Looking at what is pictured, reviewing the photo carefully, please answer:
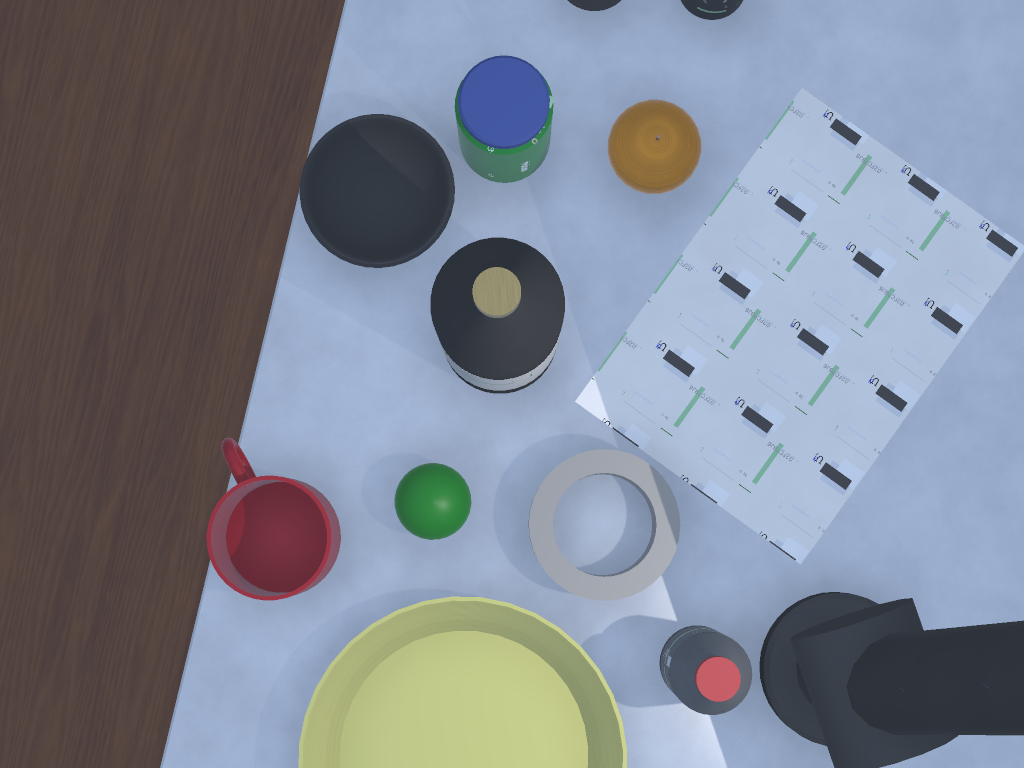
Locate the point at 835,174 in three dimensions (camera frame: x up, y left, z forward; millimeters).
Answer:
(160, -247, 1625)

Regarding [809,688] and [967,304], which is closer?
[809,688]

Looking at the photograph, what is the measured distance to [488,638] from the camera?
1598 mm

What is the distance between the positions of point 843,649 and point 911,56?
0.498m

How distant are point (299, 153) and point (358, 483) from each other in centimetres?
95.9

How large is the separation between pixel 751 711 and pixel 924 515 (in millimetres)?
197

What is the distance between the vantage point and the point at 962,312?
1.618 m

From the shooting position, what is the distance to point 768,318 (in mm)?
1618

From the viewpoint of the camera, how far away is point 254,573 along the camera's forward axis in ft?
5.254

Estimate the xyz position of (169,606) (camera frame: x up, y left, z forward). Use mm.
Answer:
(-257, 396, 2460)

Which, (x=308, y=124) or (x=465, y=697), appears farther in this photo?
(x=308, y=124)

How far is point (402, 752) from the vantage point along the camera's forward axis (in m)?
1.593

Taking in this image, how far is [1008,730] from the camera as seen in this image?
122.3cm

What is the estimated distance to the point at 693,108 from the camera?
1.629 m

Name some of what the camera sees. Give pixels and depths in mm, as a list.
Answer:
- bowl [377,190]: 1621 mm
- jar [504,118]: 1477 mm

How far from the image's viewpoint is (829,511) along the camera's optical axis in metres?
1.608

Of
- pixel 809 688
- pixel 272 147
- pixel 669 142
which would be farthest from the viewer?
pixel 272 147

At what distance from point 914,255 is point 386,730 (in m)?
0.537
